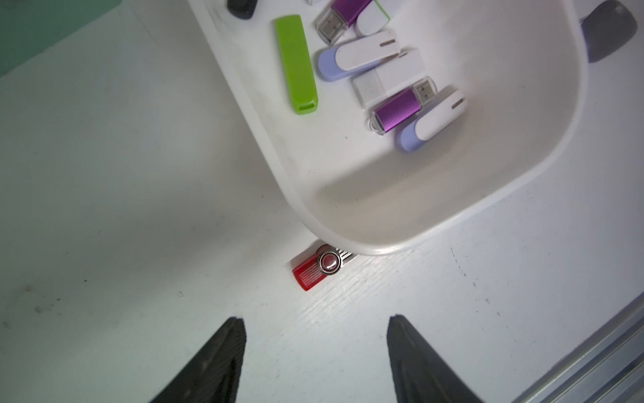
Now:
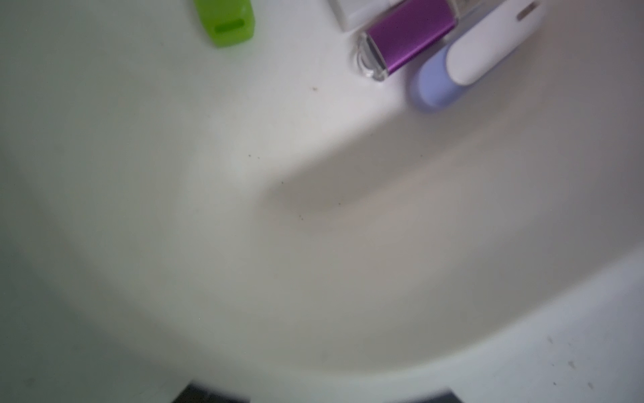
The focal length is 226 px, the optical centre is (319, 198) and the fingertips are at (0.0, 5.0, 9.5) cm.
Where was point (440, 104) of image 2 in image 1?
[412, 149]
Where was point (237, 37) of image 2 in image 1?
[309, 111]
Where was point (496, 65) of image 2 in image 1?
[441, 129]
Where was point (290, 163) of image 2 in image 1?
[331, 176]
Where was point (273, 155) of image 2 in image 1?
[322, 171]
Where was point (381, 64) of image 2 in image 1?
[382, 128]
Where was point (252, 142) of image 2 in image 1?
[312, 164]
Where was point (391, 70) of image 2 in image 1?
[387, 130]
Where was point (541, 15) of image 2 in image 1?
[465, 105]
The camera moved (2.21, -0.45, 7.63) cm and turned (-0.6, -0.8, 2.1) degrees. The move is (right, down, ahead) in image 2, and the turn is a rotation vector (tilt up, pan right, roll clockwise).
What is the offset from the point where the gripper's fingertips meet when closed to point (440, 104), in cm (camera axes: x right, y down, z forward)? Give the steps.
In image 1: (412, 149)
Lens distortion: small
Corrected for the turn = (412, 149) rotated by (0.6, 0.8, -2.1) degrees = (414, 143)
Parallax in y = 143 - 104 = 39 px
Pixels from centre = 143 - 198 = -55 px
Depth = (focal length * move down - pixels from centre * move ahead) / parallax = (226 * (-0.45) - (-55) * 7.63) / 39 = (-101.7 - (-419.65)) / 39 = 317.95 / 39 = 8.2 cm
Right of the camera: about 4.4 cm
Down from the camera: about -3.2 cm
From the fingertips = (right, down, depth) - fingertips = (4.4, -3.2, 8.2) - (0.0, 5.0, 9.5) = (4.4, -8.2, -1.3) cm
Between the fingers? no
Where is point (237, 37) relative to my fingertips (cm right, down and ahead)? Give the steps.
In image 1: (309, 111)
Lens distortion: small
Corrected for the turn = (309, 111) rotated by (0.6, 0.8, -2.1) degrees = (309, 109)
Parallax in x = 309 - 237 = 72 px
Pixels from centre = 309 - 319 = -10 px
Depth = (focal length * move right - pixels from centre * move ahead) / parallax = (226 * 2.21 - (-10) * 7.63) / 72 = (499.46 - (-76.3)) / 72 = 575.76 / 72 = 8.0 cm
Right of the camera: about -2.9 cm
Down from the camera: about -5.3 cm
From the fingertips = (right, down, depth) - fingertips = (-2.9, -5.3, 8.0) - (0.0, 5.0, 9.5) = (-2.9, -10.3, -1.5) cm
Between the fingers? no
